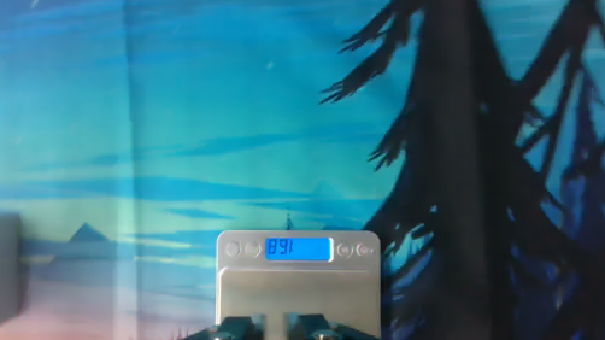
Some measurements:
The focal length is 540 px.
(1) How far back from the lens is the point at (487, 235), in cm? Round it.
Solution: 35 cm
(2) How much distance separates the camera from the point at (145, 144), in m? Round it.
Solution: 0.34 m
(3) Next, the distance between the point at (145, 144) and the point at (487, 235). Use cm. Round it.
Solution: 22 cm
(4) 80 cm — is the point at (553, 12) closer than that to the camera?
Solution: yes
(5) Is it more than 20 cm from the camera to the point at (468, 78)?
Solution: yes
